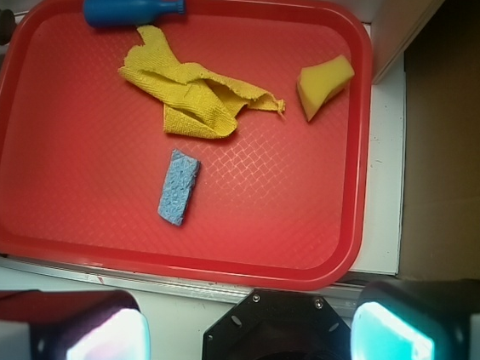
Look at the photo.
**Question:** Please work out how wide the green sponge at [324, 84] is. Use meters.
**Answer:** 0.039

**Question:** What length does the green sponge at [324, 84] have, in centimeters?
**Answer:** 6.2

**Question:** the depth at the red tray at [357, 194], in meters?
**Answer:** 0.273

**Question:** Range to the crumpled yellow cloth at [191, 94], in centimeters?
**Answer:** 26.7

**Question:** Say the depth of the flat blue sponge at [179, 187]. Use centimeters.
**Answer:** 27.3

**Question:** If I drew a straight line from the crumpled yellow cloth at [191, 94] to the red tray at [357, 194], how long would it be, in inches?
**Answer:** 7.4

